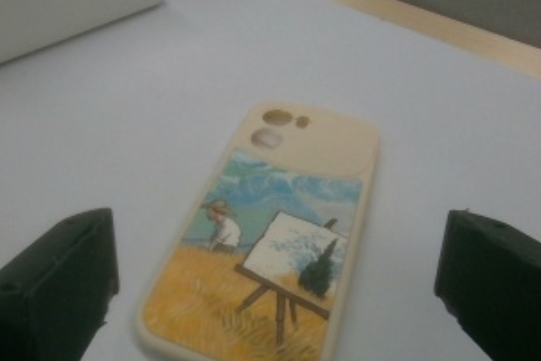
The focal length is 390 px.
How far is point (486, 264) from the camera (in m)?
0.079
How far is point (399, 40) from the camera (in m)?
0.323
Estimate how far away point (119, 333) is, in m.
0.164
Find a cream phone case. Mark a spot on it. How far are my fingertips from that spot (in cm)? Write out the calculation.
Where the fingertips would meet: at (271, 224), depth: about 11.2 cm
Cream phone case: at (239, 313), depth: about 15.4 cm
Ahead = object depth - fingertip depth = 15.4 - 11.2 = 4.2 cm
Right of the fingertips: about -0.9 cm
Down from the fingertips: about 3.8 cm
Straight-line distance = sqrt(ahead^2 + right^2 + down^2) = sqrt(4.2^2 + (-0.9)^2 + 3.8^2) = 5.7 cm
